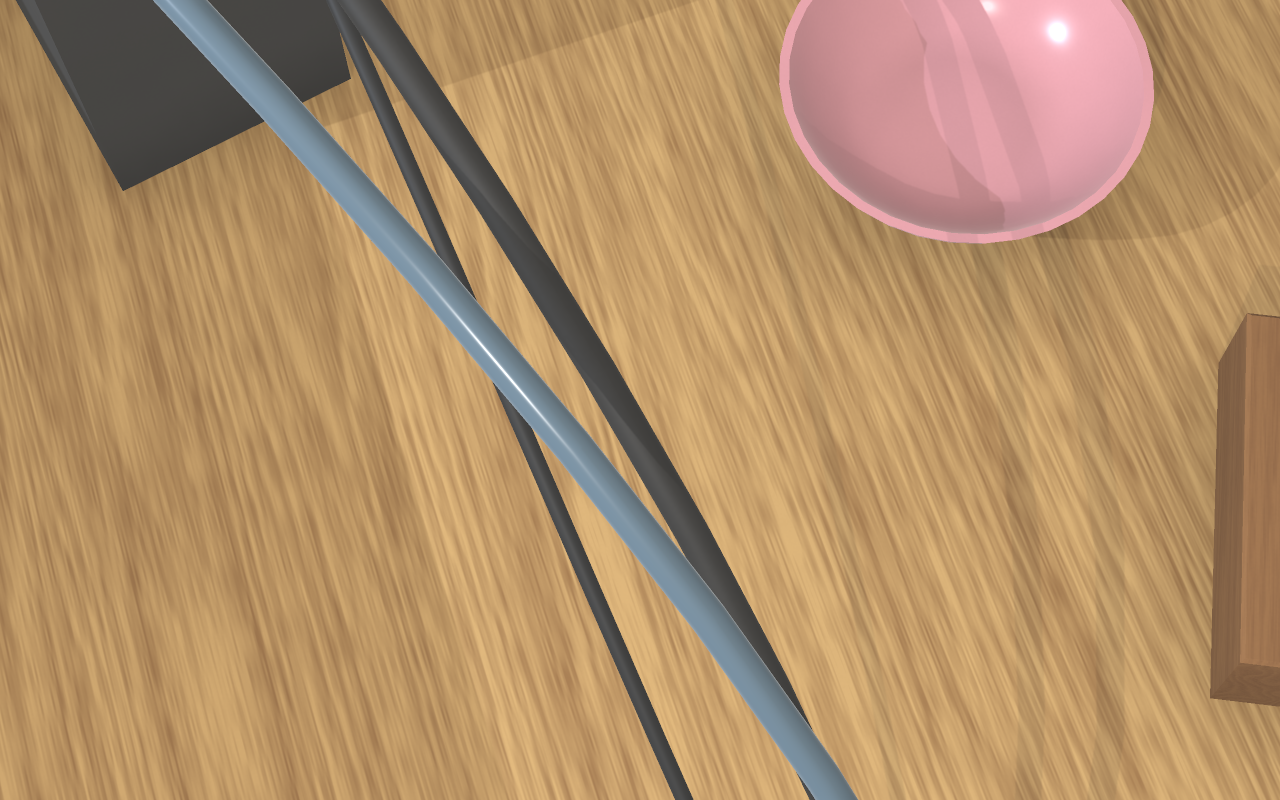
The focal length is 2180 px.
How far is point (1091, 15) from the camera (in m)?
0.68
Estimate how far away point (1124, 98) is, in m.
0.66
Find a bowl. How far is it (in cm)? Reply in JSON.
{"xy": [968, 109], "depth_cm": 68.3}
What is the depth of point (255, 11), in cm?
63.6
